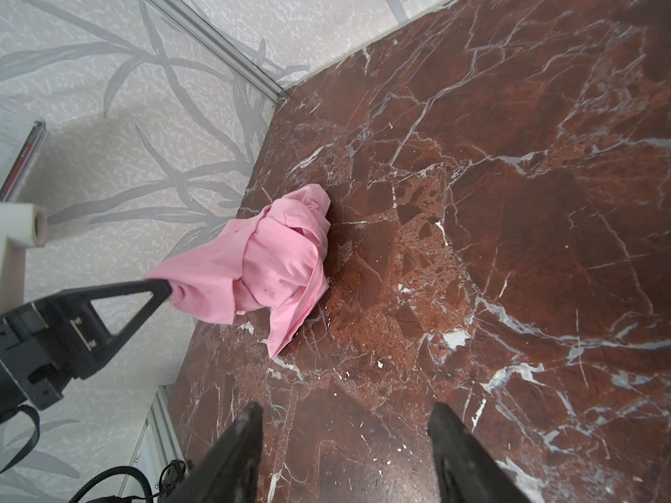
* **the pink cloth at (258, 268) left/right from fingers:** 0.089 metres left
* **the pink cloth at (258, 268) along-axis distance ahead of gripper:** 0.213 metres
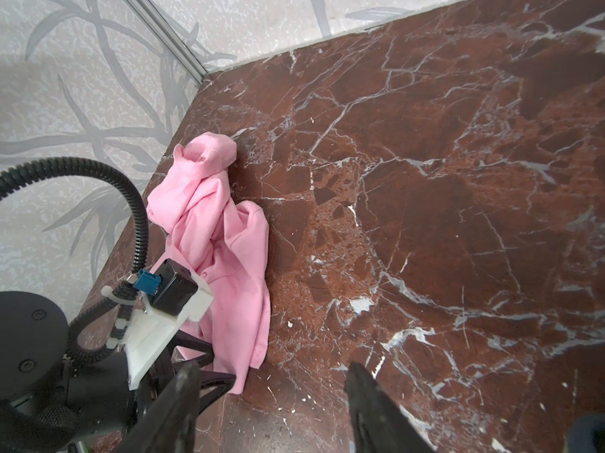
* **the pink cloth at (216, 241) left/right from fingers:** 0.070 metres left
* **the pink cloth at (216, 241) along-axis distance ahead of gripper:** 0.249 metres
